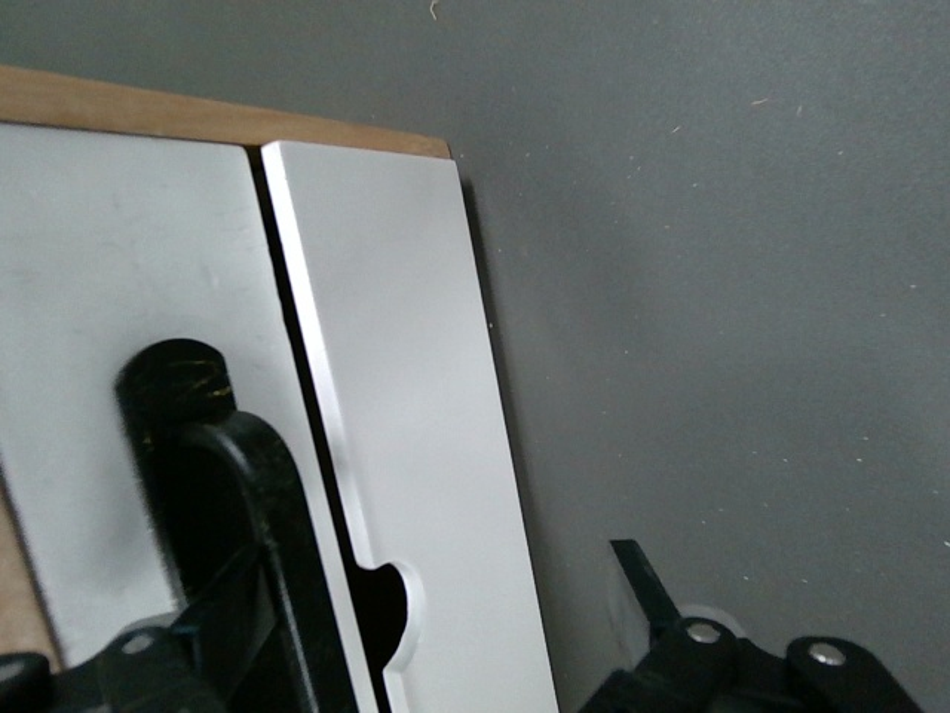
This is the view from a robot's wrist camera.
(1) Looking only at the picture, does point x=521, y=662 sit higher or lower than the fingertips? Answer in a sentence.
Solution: In the picture, point x=521, y=662 appears lower than the fingertips.
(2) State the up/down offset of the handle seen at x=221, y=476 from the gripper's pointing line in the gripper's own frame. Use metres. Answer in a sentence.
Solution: To bring the jaws onto the handle seen at x=221, y=476 vertically in the wrist view, the gripper should travel 0.037 meters up.
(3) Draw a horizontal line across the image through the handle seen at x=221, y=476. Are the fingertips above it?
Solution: No.
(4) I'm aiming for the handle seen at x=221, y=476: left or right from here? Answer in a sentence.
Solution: Compared with the jaws, the handle seen at x=221, y=476 is off to the left.
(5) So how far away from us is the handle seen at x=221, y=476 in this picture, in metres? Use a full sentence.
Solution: The distance from the camera to the handle seen at x=221, y=476 comes out to 0.140 meters.
